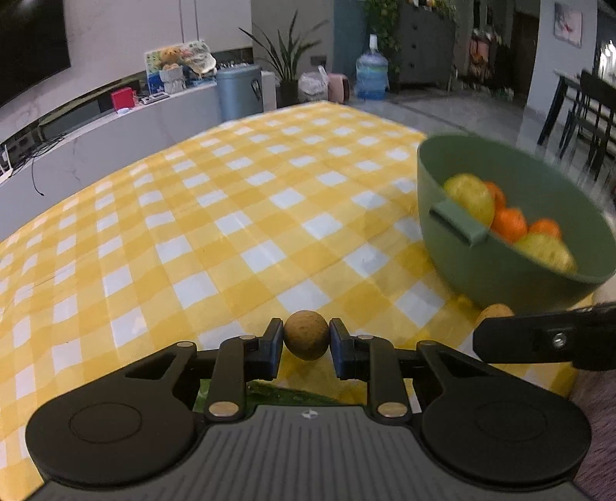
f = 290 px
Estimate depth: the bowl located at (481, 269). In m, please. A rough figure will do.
0.15 metres
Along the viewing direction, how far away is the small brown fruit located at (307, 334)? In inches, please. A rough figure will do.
5 inches
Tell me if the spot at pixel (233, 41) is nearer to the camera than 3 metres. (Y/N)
Y
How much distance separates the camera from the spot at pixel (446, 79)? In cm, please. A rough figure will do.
264 centimetres
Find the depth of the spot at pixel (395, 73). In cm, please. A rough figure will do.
215 centimetres
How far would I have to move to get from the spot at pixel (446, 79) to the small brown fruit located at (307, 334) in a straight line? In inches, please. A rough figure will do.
144 inches
